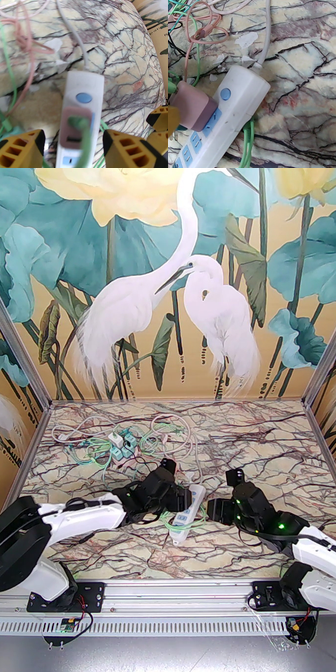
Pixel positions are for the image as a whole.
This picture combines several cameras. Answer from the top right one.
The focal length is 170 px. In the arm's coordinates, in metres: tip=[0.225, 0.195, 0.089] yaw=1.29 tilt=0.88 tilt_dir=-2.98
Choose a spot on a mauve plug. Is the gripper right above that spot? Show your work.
Mauve plug: at (195, 108)
Spot straight below the gripper: (278, 151)
Gap right in the image ≈ -0.068 m
Gap up in the image ≈ 0.046 m
Image right, in the arm's axes = (cos(yaw), sin(yaw)) = (cos(1.29), sin(1.29)) = (0.277, 0.961)
Image up, in the arm's axes = (-sin(yaw), cos(yaw)) = (-0.961, 0.277)
Move = gap right * image right + gap up * image up = -0.068 * (0.277, 0.961) + 0.046 * (-0.961, 0.277) = (-0.063, -0.053) m
Target = tip + move = (0.225, 0.195) + (-0.063, -0.053) = (0.162, 0.142) m
Distance to move = sqrt((-0.063)^2 + (-0.053)^2) = 0.082 m
Lined up (within 0.02 m)? 0.082 >= 0.02, so no
